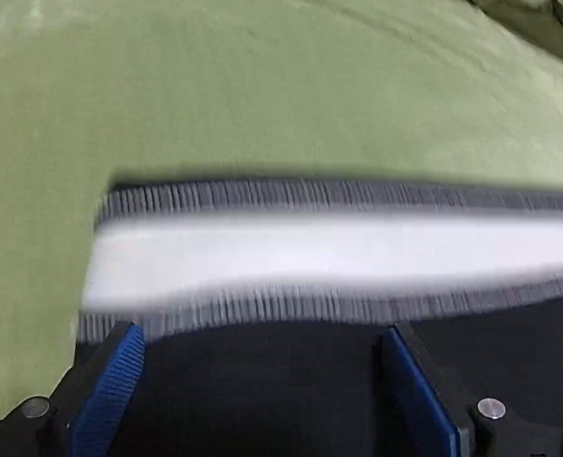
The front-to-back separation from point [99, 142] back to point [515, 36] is 323 mm.
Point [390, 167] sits 233 mm from the camera.
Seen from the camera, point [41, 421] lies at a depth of 63 mm.
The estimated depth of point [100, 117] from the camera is 209 mm.
